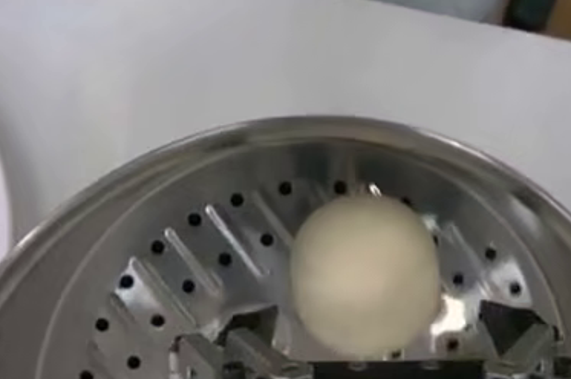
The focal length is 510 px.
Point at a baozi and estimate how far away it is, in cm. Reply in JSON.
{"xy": [360, 272], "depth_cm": 21.7}
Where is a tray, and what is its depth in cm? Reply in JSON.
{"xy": [156, 321], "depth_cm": 25.7}
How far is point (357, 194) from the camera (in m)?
0.260
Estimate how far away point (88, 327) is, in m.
0.252
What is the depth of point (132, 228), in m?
0.246
